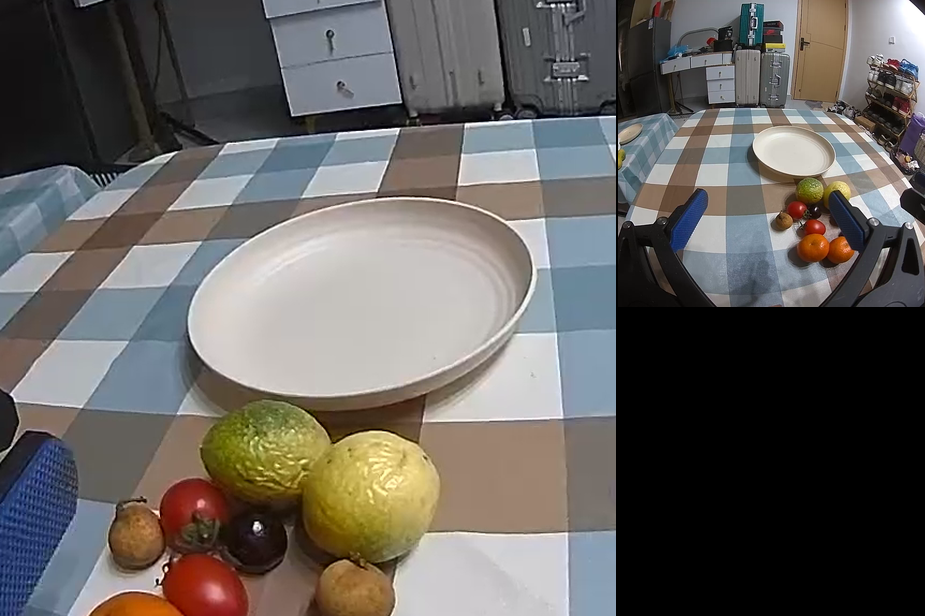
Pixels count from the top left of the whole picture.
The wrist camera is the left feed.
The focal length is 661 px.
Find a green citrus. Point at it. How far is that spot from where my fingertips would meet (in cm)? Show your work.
Where the fingertips would meet: at (353, 443), depth ≈ 12.9 cm
Green citrus: at (263, 453), depth ≈ 24.7 cm
Ahead = object depth − fingertip depth = 24.7 − 12.9 = 11.8 cm
Right of the fingertips ≈ -3.4 cm
Down from the fingertips ≈ 3.8 cm
Total distance = √(ahead² + right² + down²) = √(11.8² + (-3.4)² + 3.8²) = 12.9 cm
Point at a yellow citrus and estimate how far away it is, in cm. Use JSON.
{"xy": [371, 493], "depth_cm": 21.9}
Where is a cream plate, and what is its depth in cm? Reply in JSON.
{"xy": [361, 300], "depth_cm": 39.2}
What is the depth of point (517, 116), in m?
1.820
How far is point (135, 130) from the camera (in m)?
2.321
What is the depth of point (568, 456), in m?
0.264
